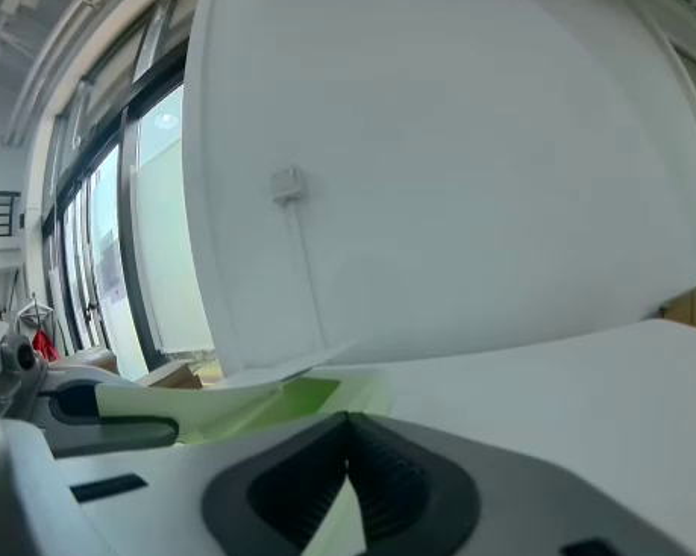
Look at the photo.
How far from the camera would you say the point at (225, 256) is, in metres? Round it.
0.66
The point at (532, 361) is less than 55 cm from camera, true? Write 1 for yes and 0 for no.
1
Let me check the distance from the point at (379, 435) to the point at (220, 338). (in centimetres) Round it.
73
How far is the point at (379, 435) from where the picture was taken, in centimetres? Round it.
8
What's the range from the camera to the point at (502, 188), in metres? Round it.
0.49
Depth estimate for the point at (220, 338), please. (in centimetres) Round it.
66
